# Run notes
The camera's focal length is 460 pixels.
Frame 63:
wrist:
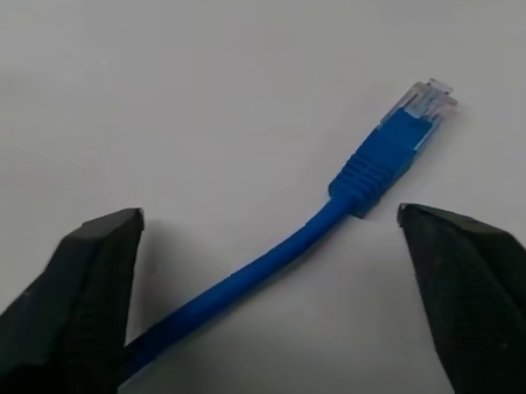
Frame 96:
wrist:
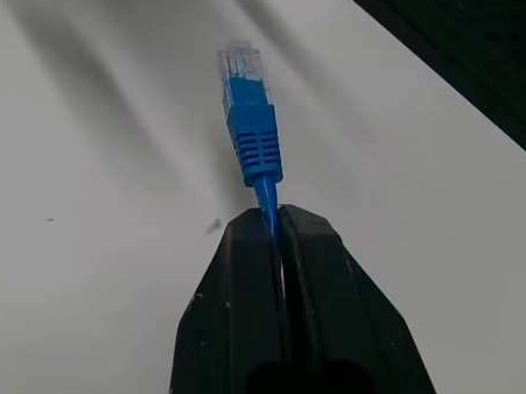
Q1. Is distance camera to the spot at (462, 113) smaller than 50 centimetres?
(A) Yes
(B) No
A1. A

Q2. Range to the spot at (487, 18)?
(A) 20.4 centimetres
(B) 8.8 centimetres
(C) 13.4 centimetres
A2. A

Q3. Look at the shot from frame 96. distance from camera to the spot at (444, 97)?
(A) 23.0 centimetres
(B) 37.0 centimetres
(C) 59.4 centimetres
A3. A

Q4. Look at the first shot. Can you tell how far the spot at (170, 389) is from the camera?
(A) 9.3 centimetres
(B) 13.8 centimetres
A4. A

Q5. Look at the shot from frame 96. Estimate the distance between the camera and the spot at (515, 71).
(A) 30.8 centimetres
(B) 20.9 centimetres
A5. B

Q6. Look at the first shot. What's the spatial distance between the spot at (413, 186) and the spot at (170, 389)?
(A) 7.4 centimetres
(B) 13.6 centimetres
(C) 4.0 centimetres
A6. A

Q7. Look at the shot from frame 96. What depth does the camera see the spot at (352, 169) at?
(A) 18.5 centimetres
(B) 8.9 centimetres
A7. A

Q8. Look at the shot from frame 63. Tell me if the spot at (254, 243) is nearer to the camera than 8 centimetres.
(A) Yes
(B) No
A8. B

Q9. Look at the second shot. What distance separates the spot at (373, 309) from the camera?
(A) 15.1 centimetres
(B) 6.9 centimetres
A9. B

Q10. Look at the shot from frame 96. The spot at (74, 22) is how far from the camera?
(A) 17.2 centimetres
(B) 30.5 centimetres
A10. A

